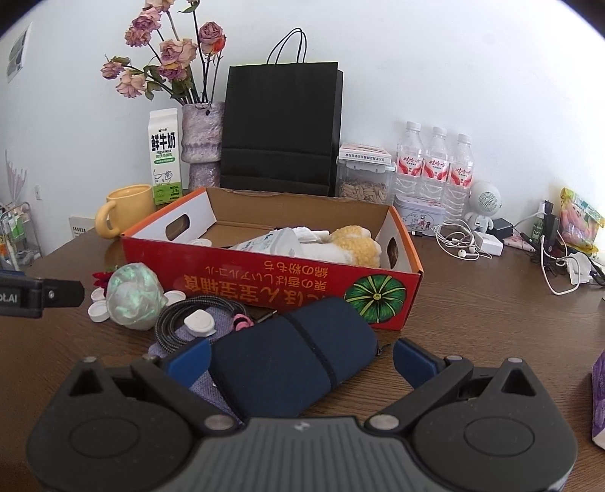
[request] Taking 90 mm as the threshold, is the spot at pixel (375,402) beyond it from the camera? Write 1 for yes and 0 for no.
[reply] 1
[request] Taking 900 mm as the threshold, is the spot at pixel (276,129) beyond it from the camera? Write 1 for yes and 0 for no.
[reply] 0
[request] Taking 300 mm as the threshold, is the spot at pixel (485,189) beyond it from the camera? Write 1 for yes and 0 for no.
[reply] 1
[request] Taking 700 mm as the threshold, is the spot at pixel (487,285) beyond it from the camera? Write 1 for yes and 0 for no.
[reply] 0
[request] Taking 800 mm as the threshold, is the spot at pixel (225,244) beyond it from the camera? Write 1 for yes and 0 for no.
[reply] 0
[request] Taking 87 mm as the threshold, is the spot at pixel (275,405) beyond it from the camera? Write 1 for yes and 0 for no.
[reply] 1
